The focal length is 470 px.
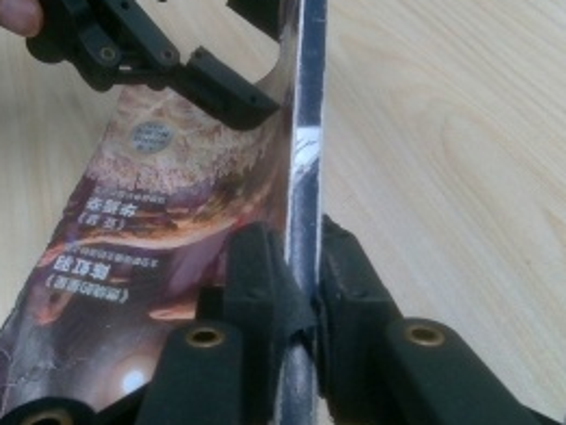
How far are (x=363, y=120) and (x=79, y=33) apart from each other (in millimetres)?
147

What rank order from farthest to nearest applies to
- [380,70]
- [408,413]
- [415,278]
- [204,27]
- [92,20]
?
1. [204,27]
2. [380,70]
3. [415,278]
4. [92,20]
5. [408,413]

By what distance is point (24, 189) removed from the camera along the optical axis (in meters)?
0.236

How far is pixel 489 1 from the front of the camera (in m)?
0.307

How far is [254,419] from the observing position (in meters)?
0.074

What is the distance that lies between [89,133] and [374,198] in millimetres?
159

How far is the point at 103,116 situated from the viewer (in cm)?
26.4

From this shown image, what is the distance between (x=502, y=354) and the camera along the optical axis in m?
0.175

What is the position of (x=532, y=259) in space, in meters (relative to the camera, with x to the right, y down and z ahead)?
(0.100, 0.019, 0.197)

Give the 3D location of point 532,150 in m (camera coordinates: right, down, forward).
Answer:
(0.116, -0.029, 0.231)

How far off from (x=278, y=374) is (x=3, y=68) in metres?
0.307

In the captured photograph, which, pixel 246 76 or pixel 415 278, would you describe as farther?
pixel 246 76

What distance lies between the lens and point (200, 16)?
1.030ft

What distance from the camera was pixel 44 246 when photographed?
0.705ft

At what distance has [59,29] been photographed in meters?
0.163

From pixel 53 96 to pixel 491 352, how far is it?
266 mm

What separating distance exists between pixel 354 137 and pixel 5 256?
181 mm

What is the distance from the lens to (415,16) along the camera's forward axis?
0.990 feet

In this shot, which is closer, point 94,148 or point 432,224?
point 432,224

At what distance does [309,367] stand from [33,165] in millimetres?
223

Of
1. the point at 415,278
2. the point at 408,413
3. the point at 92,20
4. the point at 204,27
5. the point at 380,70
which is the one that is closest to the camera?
the point at 408,413

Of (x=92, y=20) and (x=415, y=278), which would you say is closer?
(x=92, y=20)

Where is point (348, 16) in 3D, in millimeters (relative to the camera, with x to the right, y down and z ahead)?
(40, -124, 305)
